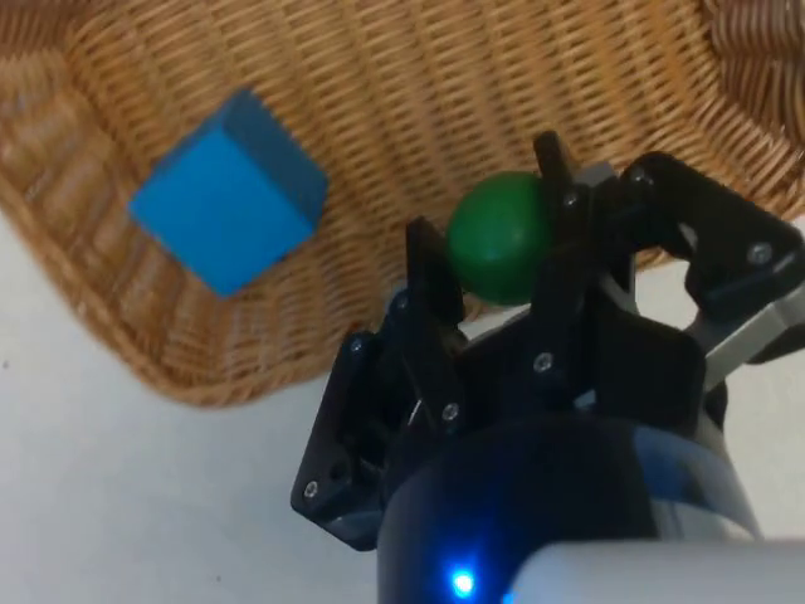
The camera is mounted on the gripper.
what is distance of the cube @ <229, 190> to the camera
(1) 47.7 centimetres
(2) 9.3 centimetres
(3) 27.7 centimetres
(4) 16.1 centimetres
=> 3
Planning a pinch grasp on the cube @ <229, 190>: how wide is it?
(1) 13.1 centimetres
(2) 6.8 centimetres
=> 2
